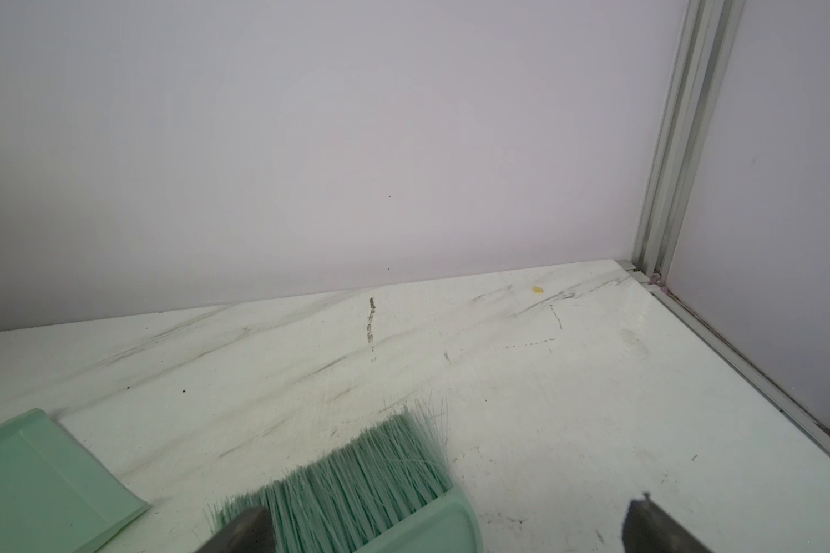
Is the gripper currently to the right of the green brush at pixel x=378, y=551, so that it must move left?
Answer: Yes.
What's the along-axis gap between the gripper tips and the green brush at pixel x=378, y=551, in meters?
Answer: 0.056 m.
